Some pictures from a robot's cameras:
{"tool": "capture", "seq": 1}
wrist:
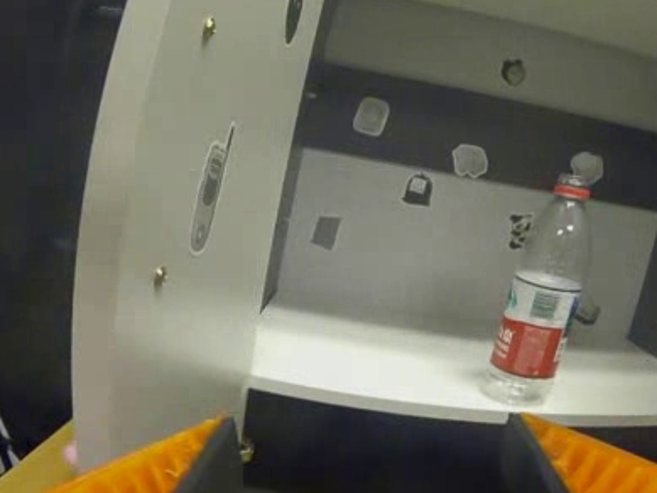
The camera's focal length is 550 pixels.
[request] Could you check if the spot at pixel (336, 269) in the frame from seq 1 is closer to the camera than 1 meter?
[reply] yes
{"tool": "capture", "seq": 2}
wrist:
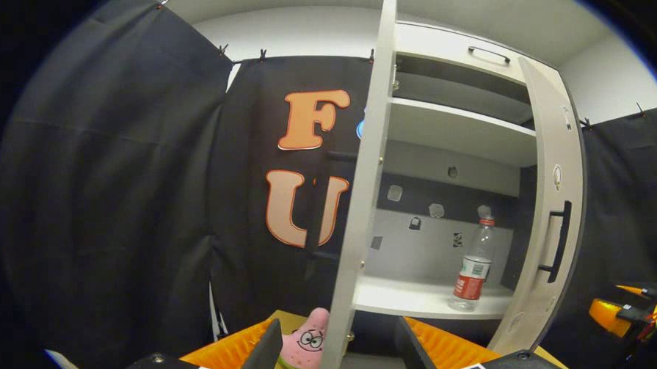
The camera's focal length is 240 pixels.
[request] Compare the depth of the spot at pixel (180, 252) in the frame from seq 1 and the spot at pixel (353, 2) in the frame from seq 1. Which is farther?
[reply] the spot at pixel (353, 2) in the frame from seq 1
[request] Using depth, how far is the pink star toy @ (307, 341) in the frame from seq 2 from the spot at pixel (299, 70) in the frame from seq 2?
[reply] ~1.229 meters
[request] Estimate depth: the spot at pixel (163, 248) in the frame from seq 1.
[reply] ~0.184 meters
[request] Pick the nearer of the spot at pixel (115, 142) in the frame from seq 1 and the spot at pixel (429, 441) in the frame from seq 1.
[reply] the spot at pixel (115, 142) in the frame from seq 1
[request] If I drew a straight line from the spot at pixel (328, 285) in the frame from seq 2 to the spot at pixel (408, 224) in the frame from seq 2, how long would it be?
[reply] ~0.439 meters
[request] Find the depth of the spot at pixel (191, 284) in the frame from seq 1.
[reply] ~0.228 meters
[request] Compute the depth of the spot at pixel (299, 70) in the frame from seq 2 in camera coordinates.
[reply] ~1.008 meters
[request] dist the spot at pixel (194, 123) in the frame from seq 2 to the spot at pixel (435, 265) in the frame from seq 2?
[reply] ~1.021 meters
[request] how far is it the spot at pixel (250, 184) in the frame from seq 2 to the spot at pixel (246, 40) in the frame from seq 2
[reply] ~0.961 meters
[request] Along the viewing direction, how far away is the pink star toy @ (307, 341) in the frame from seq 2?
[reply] ~0.521 meters
